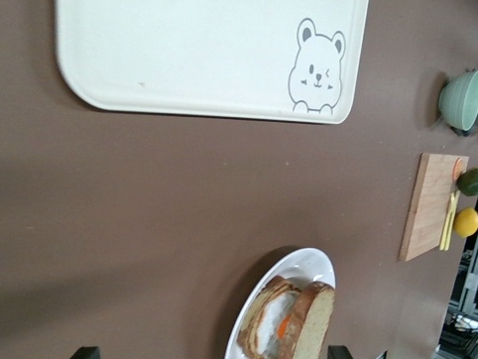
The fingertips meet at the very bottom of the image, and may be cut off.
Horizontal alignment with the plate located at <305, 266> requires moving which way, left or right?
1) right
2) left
1) right
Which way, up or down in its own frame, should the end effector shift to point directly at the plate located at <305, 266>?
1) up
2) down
2) down
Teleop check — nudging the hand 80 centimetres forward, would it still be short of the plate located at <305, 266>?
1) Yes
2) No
2) No
